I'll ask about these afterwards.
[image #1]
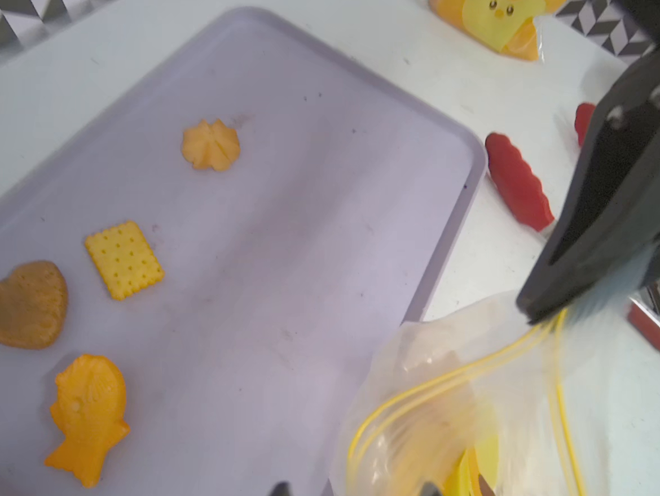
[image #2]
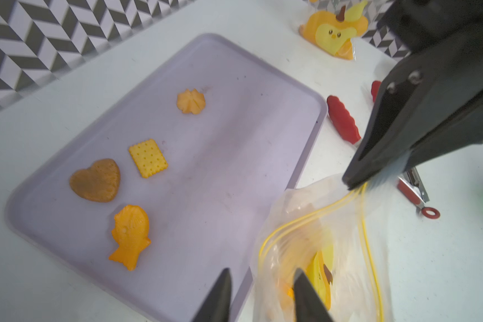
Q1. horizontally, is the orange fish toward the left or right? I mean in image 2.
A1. left

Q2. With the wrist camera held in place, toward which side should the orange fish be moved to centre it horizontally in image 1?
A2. right

